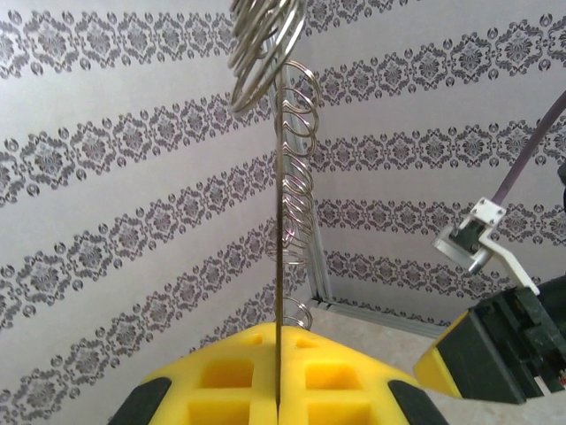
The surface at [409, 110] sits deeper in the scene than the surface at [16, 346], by 190 millimetres.
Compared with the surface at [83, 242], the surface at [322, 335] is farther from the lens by 259 millimetres.
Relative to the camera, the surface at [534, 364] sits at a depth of 222 millimetres.
